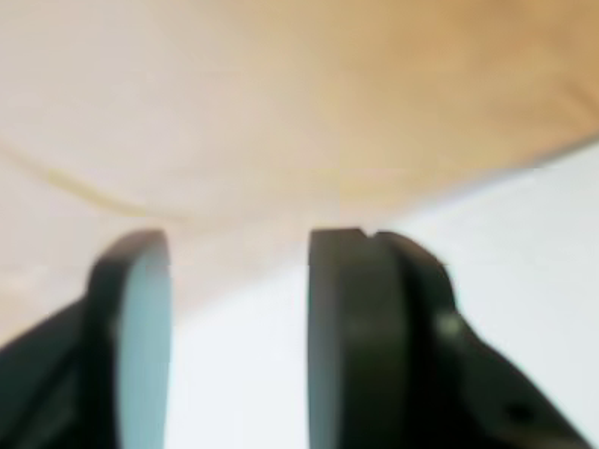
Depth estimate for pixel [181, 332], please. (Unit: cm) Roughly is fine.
about 22 cm

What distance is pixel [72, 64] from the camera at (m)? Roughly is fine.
about 0.26 m

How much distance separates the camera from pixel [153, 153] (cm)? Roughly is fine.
about 24 cm

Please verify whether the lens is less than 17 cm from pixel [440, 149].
nope

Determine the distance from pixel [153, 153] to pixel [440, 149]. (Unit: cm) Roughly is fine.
about 8 cm

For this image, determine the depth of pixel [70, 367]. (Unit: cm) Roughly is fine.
about 9 cm

